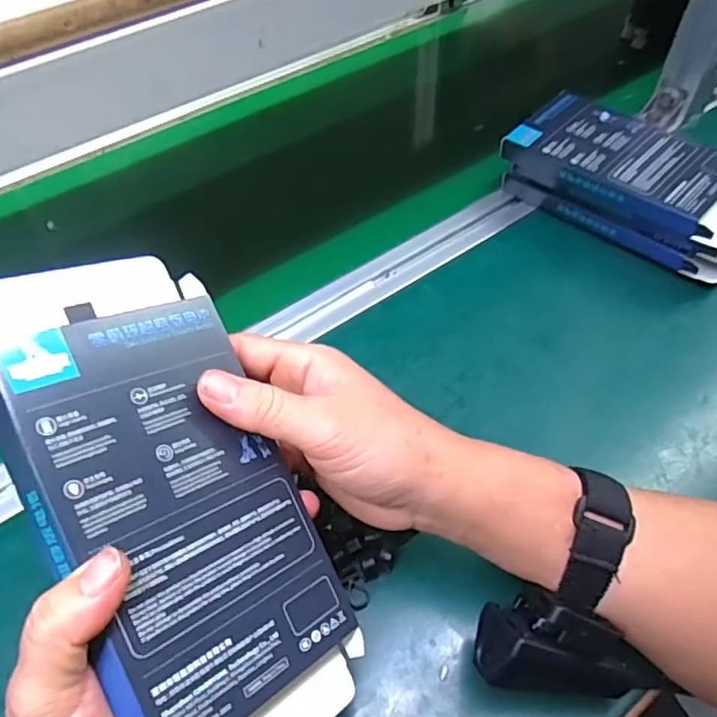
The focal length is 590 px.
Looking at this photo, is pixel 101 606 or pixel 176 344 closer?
pixel 101 606

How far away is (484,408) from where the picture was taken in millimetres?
401

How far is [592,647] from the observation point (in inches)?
10.34

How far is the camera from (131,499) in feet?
0.710

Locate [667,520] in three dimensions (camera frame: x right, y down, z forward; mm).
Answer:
(141, 75, 268)

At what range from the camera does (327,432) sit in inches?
9.40

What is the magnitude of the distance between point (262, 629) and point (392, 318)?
0.890 ft

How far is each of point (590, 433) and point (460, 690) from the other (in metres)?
0.185

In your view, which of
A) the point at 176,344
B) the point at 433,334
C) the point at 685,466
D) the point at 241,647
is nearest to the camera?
the point at 241,647

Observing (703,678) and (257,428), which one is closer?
(257,428)

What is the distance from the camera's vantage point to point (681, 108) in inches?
22.60

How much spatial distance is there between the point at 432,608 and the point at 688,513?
139 mm

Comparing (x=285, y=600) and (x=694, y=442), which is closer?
(x=285, y=600)

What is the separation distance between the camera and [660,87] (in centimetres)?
58.3

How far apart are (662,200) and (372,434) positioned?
32.4cm

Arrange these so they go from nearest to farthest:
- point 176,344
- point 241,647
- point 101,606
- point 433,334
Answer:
point 101,606, point 241,647, point 176,344, point 433,334

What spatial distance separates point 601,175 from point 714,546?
29.9cm

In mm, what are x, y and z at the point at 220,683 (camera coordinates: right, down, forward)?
(-52, 121, 210)

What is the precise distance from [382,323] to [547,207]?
185mm

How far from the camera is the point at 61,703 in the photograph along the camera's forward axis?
0.184 metres

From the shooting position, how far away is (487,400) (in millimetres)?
404

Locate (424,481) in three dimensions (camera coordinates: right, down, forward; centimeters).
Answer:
(2.8, 5.3, 25.0)

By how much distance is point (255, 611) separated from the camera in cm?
22.8
